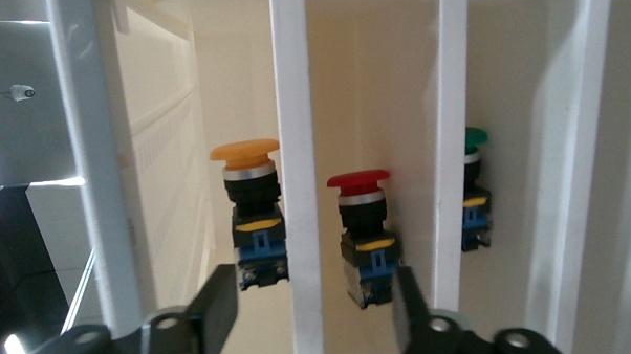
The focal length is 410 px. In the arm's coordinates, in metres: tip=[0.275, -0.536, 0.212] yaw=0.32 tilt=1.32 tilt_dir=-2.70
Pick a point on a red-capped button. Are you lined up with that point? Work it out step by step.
Red-capped button: at (361, 228)
Going straight down, the gripper lands at: (313, 298)
Error right in the picture ≈ -0.075 m (measured parallel to the ground, though from here the point appears right of the landing spot)
Error up in the picture ≈ -0.007 m (measured parallel to the ground, though from here the point appears above the landing spot)
Picture right, in the arm's axes = (cos(yaw), sin(yaw)) = (cos(0.32), sin(0.32)) = (0.949, 0.315)
Picture up, in the arm's axes = (-sin(yaw), cos(yaw)) = (-0.315, 0.949)
Move = error right × picture right + error up × picture up = -0.075 × (0.949, 0.315) + (-0.007) × (-0.315, 0.949) = (-0.069, -0.030) m
Goal = tip + move = (0.275, -0.536) + (-0.069, -0.030) = (0.206, -0.566) m
Length of the move = √((-0.069)² + (-0.030)²) = 0.075 m
Lined up (within 0.02 m)? 0.075 ≥ 0.02, so no
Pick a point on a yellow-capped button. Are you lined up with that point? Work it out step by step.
Yellow-capped button: at (249, 204)
Going straight down, the gripper lands at: (313, 298)
Error right in the picture ≈ -0.067 m
Error up in the picture ≈ 0.019 m
Picture right, in the arm's axes = (cos(yaw), sin(yaw)) = (cos(0.32), sin(0.32)) = (0.949, 0.315)
Picture up, in the arm's axes = (-sin(yaw), cos(yaw)) = (-0.315, 0.949)
Move = error right × picture right + error up × picture up = -0.067 × (0.949, 0.315) + 0.019 × (-0.315, 0.949) = (-0.070, -0.003) m
Goal = tip + move = (0.275, -0.536) + (-0.070, -0.003) = (0.205, -0.539) m
Length of the move = √((-0.070)² + (-0.003)²) = 0.070 m
Lined up (within 0.02 m)? 0.070 ≥ 0.02, so no
